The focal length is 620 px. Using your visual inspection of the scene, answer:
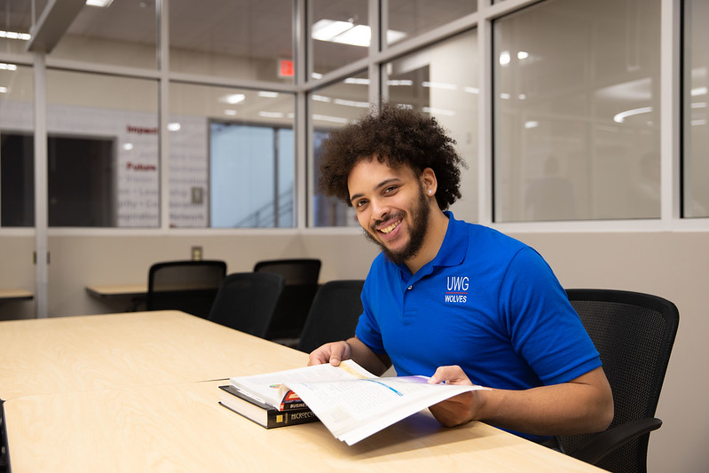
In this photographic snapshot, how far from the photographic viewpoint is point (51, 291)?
460cm

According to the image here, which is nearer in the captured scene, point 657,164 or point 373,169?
point 373,169

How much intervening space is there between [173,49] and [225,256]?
1739 millimetres

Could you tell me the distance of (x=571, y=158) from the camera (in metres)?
3.15

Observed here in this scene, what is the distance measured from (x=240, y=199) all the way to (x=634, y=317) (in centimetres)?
425

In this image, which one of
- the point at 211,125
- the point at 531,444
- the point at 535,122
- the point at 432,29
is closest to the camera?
the point at 531,444

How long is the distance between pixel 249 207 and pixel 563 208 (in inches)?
117

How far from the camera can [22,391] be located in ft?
4.83

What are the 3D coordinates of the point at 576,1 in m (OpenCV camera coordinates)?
(1.12, -1.18, 3.13)

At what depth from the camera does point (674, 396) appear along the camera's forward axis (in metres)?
2.47

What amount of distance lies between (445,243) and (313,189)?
4.16 metres

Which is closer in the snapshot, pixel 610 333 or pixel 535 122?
pixel 610 333

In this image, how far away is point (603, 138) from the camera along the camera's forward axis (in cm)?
299

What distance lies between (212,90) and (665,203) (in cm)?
379

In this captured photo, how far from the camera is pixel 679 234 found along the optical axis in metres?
2.45

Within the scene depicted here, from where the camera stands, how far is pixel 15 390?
4.85 ft

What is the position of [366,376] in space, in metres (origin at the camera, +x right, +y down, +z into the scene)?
(0.02, 0.30, 1.32)

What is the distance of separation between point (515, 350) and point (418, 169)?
19.8 inches

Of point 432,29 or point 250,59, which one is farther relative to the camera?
point 250,59

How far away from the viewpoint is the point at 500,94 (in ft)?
11.7

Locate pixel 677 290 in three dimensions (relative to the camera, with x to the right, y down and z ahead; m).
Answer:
(1.27, 0.21, 2.45)

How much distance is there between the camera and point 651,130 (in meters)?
2.79

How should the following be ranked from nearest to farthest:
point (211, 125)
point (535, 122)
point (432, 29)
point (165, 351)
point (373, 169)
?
point (373, 169) → point (165, 351) → point (535, 122) → point (432, 29) → point (211, 125)
